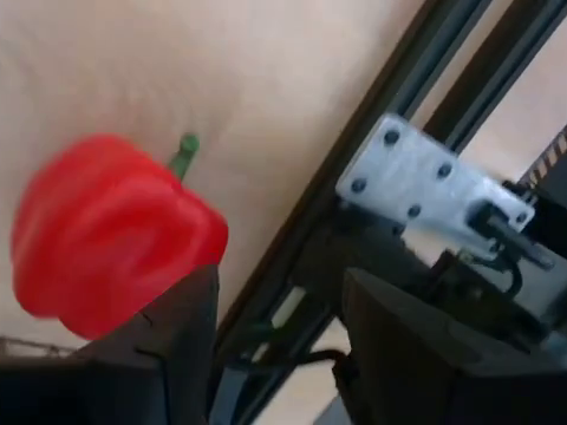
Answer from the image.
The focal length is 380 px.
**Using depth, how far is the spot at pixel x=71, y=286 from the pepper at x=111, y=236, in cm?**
2.4 centimetres.

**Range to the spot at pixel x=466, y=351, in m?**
0.063 metres.

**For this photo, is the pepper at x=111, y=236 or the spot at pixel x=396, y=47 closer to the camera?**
The pepper at x=111, y=236.

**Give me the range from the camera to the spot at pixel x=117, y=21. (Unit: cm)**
15.1 centimetres.

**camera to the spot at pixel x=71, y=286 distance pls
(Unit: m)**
0.129 metres.

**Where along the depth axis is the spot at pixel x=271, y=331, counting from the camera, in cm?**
27.3 centimetres.

